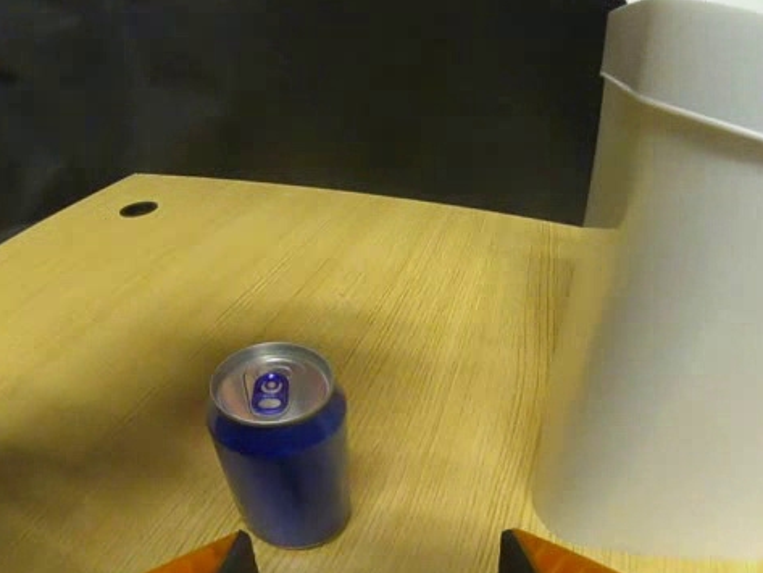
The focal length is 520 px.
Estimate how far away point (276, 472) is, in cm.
20.9
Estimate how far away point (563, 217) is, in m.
0.594
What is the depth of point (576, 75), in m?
0.438
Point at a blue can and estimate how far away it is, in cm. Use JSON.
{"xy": [279, 404], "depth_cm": 21.0}
